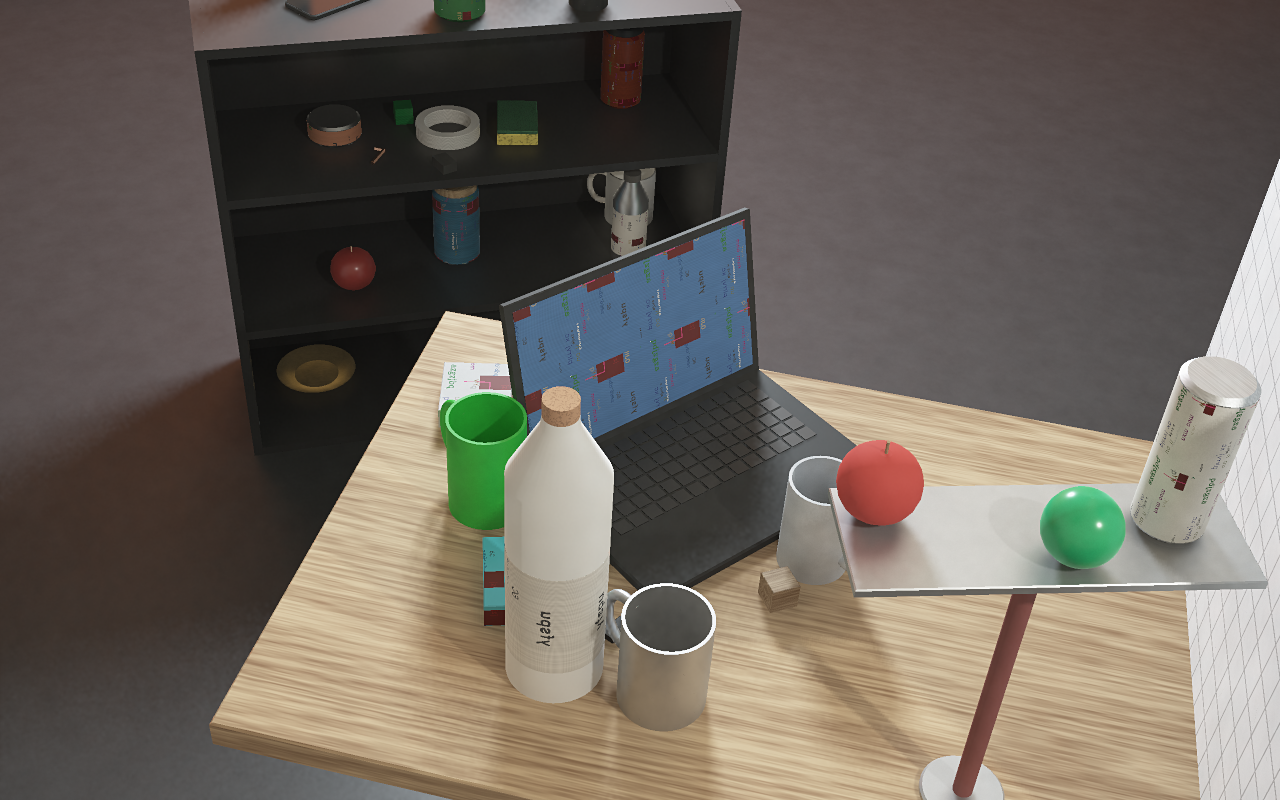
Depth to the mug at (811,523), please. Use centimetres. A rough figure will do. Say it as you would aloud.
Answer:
One hundred thirty-nine centimetres
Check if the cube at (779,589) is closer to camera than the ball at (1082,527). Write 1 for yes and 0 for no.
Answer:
0
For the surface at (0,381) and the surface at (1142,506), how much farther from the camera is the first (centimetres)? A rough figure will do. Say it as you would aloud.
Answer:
One hundred sixty-three centimetres
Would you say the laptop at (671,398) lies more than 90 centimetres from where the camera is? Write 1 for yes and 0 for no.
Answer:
1
